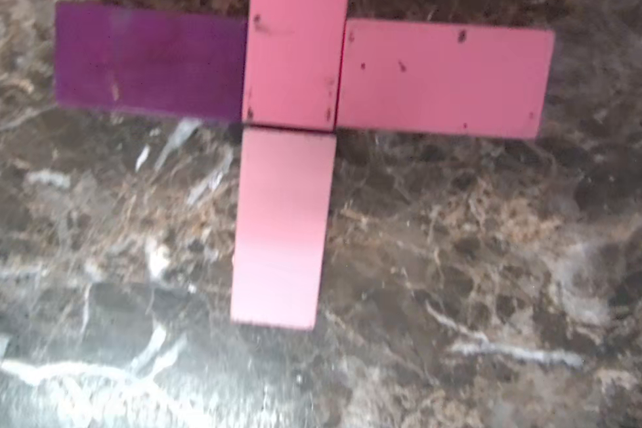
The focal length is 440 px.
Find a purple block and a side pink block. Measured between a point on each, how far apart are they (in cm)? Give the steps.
Purple block: pixel (137, 59), depth ≈ 13.8 cm
Side pink block: pixel (439, 79), depth ≈ 13.3 cm
Offset in the image plane ≈ 9.3 cm
Depth offset = 13.8 - 13.3 = 0.5 cm
Total distance = √(offset in the image plane² + depth offset²) = √(9.3² + 0.5²) = 9.3 cm
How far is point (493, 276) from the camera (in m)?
0.159
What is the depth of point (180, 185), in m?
0.160
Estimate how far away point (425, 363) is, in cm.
16.7
